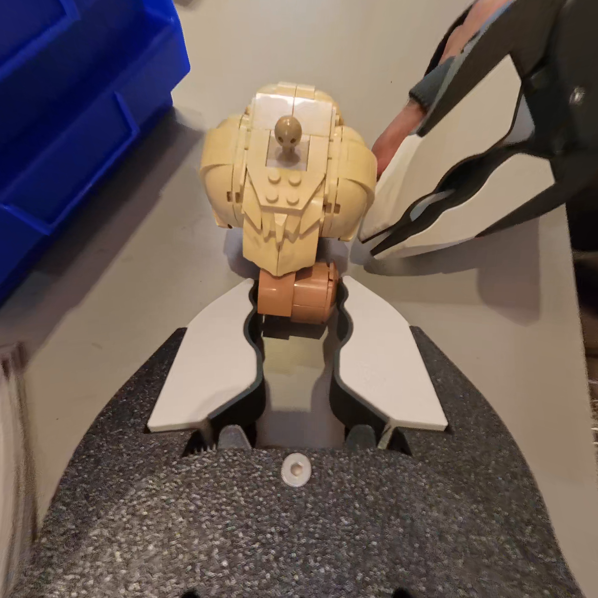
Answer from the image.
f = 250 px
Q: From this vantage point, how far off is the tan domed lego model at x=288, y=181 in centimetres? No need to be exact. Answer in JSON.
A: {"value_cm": 10}
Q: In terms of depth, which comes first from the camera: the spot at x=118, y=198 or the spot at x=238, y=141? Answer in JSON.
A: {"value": "spot at x=238, y=141"}
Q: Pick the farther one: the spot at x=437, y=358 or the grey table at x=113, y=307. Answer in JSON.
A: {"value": "grey table at x=113, y=307"}
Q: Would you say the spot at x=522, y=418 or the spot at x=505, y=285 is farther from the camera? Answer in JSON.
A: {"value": "spot at x=505, y=285"}
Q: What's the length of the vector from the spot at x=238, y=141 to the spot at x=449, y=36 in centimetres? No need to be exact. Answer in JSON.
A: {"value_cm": 16}
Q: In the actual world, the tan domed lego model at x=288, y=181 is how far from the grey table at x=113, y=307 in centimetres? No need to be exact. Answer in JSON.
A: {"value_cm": 12}
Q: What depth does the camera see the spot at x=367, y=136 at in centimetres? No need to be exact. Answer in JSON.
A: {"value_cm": 20}
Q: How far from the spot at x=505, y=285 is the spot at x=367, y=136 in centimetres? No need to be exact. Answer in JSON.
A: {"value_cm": 15}
